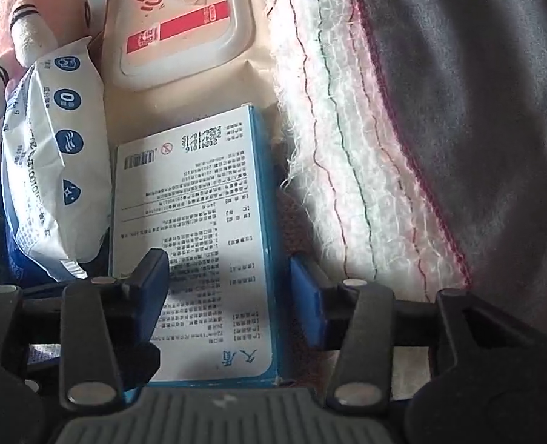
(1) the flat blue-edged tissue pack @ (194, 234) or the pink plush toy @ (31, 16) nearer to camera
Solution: the flat blue-edged tissue pack
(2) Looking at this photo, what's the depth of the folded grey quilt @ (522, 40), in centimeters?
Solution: 17.0 centimeters
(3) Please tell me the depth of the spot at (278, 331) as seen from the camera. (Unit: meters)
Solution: 0.157 meters
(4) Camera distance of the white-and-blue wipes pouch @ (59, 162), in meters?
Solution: 0.188 meters
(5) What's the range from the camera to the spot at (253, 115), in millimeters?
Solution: 184 millimeters
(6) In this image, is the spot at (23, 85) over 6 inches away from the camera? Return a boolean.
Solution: true
